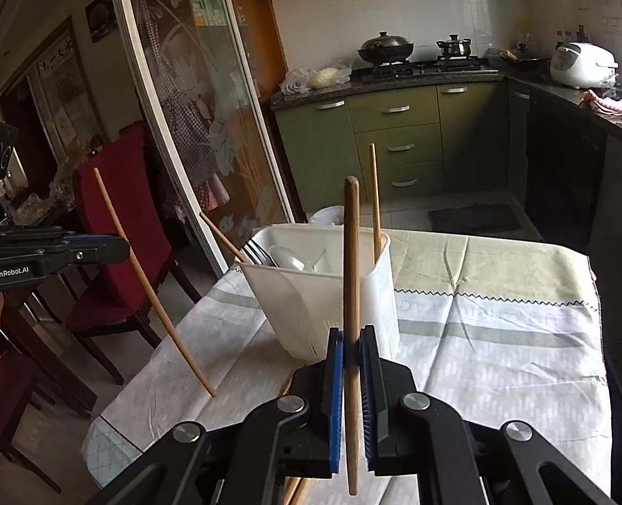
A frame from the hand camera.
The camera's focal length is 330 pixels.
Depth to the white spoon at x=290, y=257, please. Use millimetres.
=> The white spoon at x=290, y=257 is at a depth of 337 millimetres.
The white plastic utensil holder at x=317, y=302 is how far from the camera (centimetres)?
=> Along the camera's viewing axis, the white plastic utensil holder at x=317, y=302 is 29.4 centimetres out.
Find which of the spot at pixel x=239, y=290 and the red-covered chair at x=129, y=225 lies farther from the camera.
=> From the camera's viewpoint, the farther of the spot at pixel x=239, y=290 and the red-covered chair at x=129, y=225 is the red-covered chair at x=129, y=225.
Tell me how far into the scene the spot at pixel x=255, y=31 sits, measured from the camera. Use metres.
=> Measured from the camera, the spot at pixel x=255, y=31 is 1.585 metres away.
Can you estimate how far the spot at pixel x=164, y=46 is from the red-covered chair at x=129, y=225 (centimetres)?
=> The real-world distance between the red-covered chair at x=129, y=225 and the spot at pixel x=164, y=46 is approximately 63.8 centimetres.
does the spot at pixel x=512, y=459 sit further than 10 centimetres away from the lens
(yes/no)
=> no
